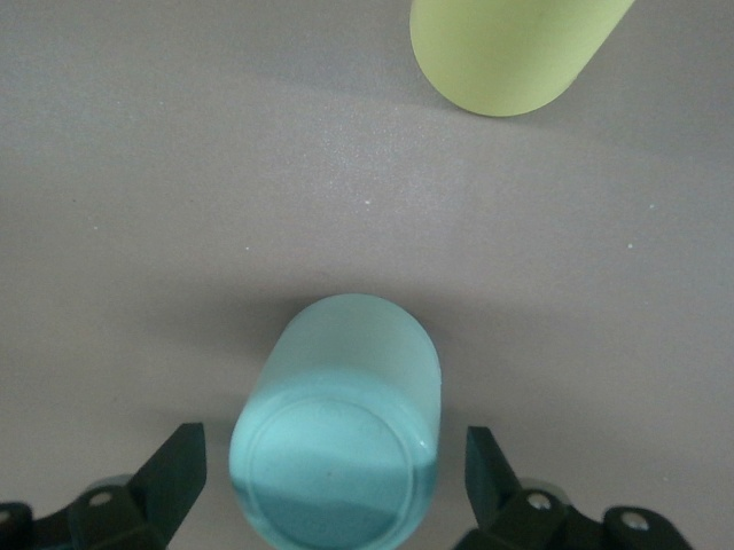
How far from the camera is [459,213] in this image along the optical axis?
0.189 meters

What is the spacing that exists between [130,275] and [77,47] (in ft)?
0.331

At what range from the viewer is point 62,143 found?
0.194 m

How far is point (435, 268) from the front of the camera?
0.192m

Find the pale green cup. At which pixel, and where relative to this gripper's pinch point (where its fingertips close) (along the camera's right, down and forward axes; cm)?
(340,448), offset (0.3, -1.8, -5.5)

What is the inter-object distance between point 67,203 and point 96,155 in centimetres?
2.6

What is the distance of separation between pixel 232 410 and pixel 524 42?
18.4 centimetres

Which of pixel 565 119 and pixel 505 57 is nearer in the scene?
pixel 505 57

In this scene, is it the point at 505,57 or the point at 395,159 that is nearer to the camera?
the point at 505,57

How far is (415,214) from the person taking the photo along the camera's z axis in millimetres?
190

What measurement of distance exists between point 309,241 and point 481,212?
75mm

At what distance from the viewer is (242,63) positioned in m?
0.188

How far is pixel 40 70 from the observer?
0.629 ft

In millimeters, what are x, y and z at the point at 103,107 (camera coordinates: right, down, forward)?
(-116, -74, 192)

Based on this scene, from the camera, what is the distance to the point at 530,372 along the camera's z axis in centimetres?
19.3

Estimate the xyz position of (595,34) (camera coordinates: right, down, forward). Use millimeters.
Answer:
(69, -74, 135)

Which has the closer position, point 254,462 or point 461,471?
point 254,462

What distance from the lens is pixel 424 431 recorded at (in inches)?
4.40
